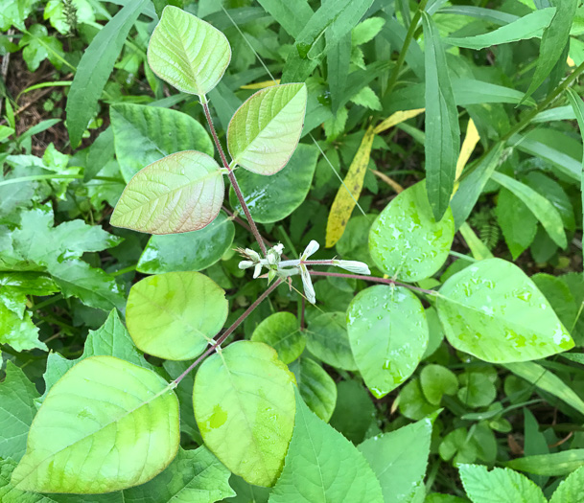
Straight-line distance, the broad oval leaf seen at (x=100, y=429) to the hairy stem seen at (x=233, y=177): 0.120m.
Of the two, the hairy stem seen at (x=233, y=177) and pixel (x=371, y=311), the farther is pixel (x=371, y=311).
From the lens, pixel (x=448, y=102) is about 0.294m away.
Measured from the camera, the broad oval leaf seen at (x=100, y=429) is 0.239m away.
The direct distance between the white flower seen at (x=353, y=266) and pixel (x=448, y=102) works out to 0.114m.
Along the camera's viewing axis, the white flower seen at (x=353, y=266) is 0.239m out.
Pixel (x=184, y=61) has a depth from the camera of 0.232m.
